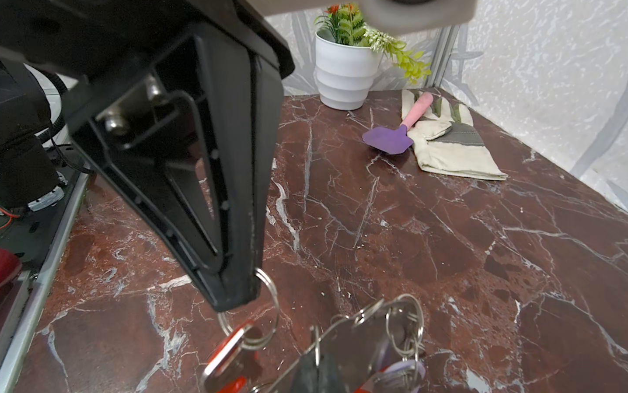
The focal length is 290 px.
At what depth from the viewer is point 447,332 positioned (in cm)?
26.8

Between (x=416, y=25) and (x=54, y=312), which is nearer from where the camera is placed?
(x=416, y=25)

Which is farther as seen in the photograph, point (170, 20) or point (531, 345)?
point (531, 345)

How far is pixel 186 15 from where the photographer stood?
0.078 meters

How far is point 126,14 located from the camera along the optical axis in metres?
0.072

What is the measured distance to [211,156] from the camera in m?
0.089

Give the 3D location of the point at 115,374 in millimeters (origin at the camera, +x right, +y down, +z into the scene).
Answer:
(-150, 126, 221)

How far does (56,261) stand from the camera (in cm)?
28.6

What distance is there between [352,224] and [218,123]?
0.288 meters

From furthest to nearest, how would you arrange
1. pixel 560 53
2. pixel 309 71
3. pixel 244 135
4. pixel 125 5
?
pixel 309 71, pixel 560 53, pixel 244 135, pixel 125 5

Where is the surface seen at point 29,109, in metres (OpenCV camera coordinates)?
(-0.266, -0.076, 0.275)

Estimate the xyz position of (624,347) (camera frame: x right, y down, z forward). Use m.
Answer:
(0.286, 0.130, 0.272)

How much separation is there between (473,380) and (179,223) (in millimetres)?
259

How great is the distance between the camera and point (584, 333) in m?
0.278

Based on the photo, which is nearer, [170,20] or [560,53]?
[170,20]

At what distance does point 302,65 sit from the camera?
0.666 m

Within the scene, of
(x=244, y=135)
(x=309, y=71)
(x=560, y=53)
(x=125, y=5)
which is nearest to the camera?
(x=125, y=5)

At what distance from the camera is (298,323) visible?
0.859 feet

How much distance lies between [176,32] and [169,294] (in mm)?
249

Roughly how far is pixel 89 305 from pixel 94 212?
0.119 metres

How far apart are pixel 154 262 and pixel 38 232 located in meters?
0.124

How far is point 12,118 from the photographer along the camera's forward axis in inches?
10.38

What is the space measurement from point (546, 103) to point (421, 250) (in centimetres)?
43.2
